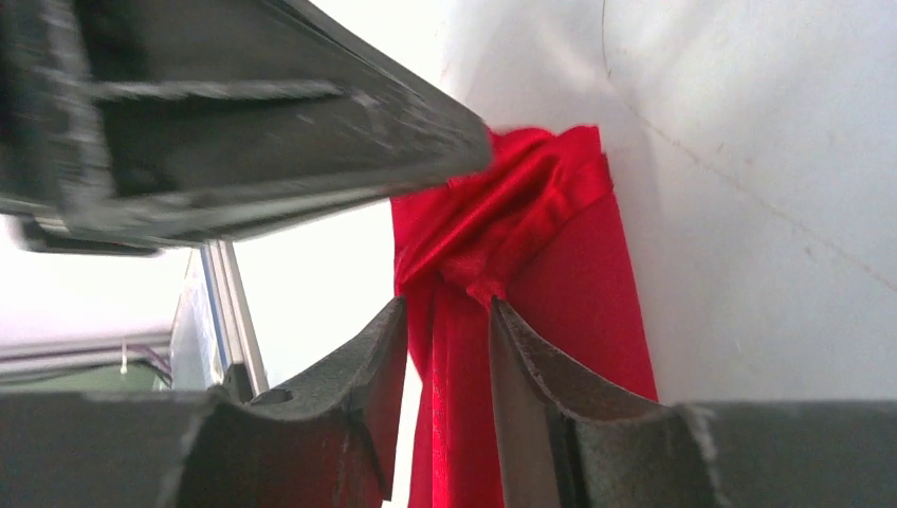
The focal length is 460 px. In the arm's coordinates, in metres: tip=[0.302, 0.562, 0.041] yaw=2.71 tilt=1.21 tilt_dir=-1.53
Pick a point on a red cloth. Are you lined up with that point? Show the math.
Red cloth: pixel (509, 233)
Going straight down, the gripper lands at: (465, 305)
Gap right in the image ≈ 0.019 m
Gap up in the image ≈ 0.023 m
Image right, in the arm's axes = (cos(yaw), sin(yaw)) = (cos(2.71), sin(2.71)) = (-0.908, 0.418)
Image up, in the arm's axes = (-sin(yaw), cos(yaw)) = (-0.418, -0.908)
Move = gap right · image right + gap up · image up = 0.019 · (-0.908, 0.418) + 0.023 · (-0.418, -0.908) = (-0.027, -0.013) m
Goal = tip + move = (0.302, 0.562) + (-0.027, -0.013) = (0.275, 0.549) m
Length of the move = √((-0.027)² + (-0.013)²) = 0.030 m
Lined up (within 0.02 m)? 0.030 ≥ 0.02, so no
